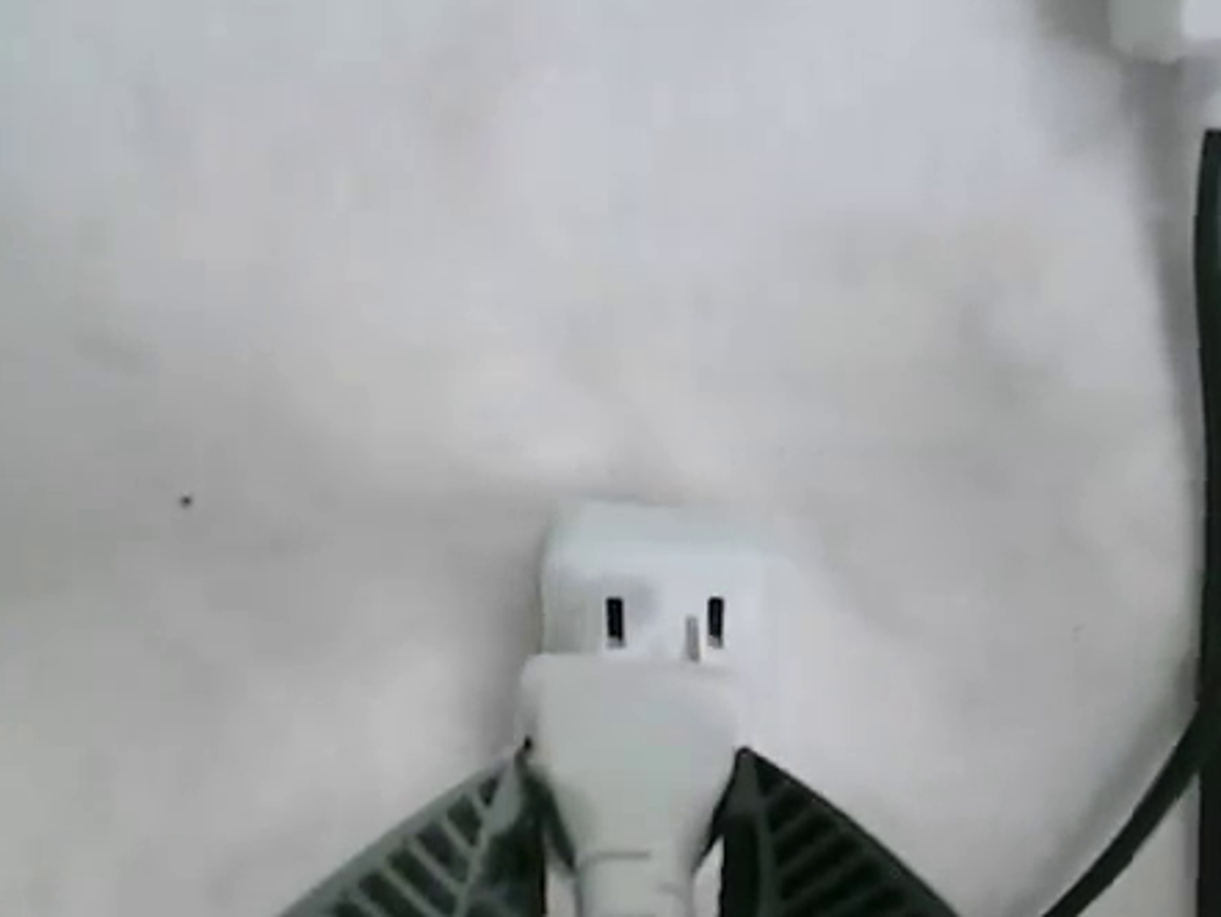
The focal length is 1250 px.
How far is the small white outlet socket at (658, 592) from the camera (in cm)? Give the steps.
Physical size ≈ 3.0 cm
Edges: (545, 558), (770, 626)
Size in pixels = √((770 - 545)² + (626 - 558)²) = 235 px
Depth = focal length × physical size / size in pixels = 1250 × 3.0 / 235 = 16.0 cm
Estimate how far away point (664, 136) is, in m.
0.15
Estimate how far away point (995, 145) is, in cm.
14.6
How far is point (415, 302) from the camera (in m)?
0.15
